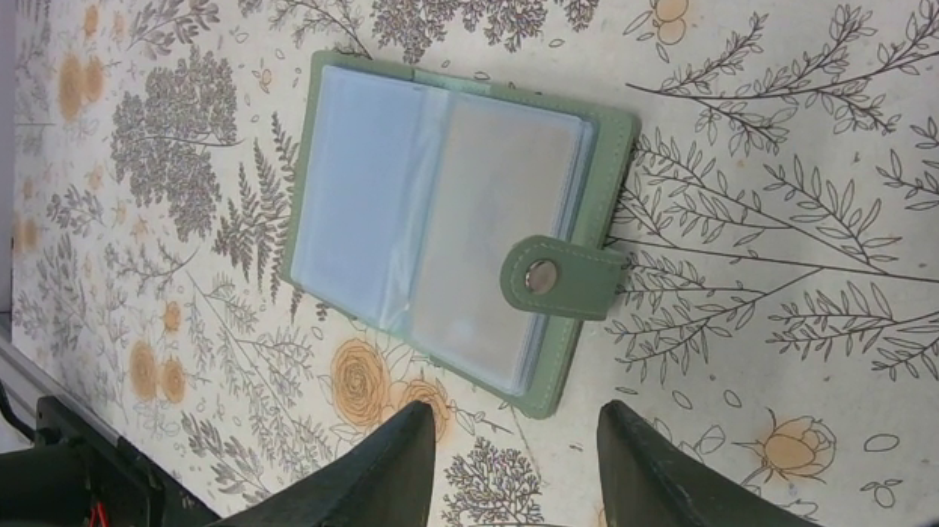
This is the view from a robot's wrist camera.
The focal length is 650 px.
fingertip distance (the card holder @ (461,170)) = 11.1 cm
